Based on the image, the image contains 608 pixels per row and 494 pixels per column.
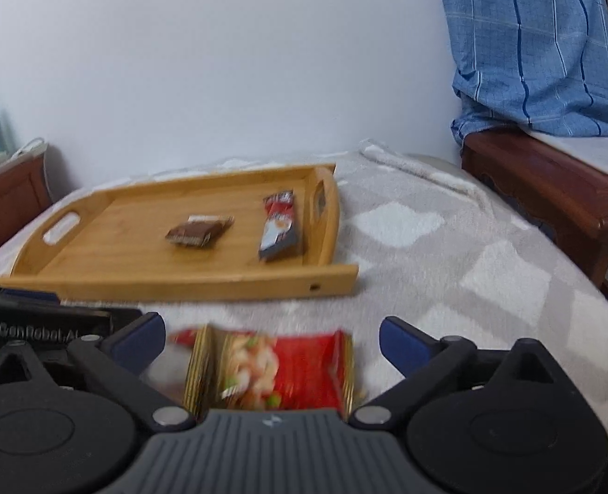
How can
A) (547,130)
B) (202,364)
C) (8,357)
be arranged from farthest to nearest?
1. (547,130)
2. (202,364)
3. (8,357)

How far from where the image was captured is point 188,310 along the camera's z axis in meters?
0.263

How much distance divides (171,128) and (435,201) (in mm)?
562

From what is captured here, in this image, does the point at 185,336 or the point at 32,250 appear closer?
the point at 185,336

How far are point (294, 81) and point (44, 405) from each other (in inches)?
27.26

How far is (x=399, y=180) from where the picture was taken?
47.9cm

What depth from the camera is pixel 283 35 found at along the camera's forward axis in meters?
0.588

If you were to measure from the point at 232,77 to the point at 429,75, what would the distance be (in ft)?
1.337

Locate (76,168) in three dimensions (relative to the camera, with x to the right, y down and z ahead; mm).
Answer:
(-562, -193, 715)

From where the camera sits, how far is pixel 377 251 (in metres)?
0.315

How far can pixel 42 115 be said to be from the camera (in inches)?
25.05

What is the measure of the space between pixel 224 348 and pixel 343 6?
25.79 inches

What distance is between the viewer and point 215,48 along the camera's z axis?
0.597m

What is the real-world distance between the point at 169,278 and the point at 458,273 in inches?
9.40

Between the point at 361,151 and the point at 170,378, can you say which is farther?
the point at 361,151

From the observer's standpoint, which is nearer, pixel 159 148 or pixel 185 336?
pixel 185 336

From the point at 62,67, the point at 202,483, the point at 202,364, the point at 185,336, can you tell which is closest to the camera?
the point at 202,483

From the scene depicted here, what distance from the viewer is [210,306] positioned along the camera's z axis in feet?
0.874

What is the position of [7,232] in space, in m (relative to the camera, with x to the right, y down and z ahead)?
(-0.606, -0.023, 0.520)

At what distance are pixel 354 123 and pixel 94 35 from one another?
0.612 meters

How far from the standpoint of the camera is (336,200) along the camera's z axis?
1.050 feet

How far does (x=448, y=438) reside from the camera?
5.0cm

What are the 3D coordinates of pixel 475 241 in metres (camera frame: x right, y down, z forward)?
(0.172, -0.004, 0.318)
